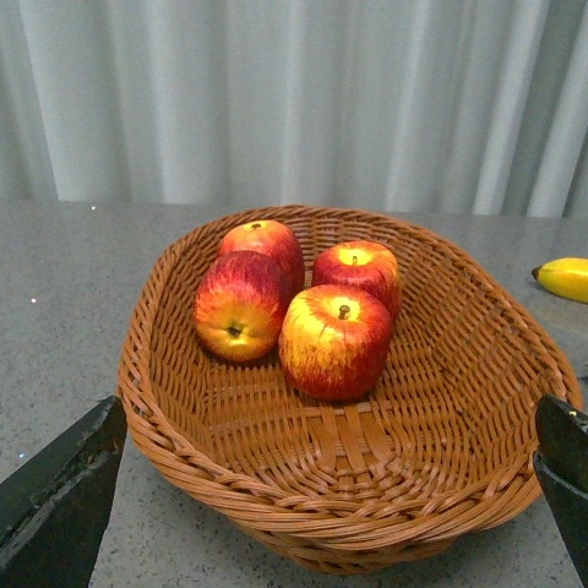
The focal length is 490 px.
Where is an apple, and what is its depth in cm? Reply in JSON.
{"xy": [335, 337], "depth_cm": 27.6}
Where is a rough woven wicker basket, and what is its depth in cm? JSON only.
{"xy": [361, 486], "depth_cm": 25.1}
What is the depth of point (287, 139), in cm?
62.8
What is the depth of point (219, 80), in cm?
61.9
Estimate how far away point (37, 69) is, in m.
0.585
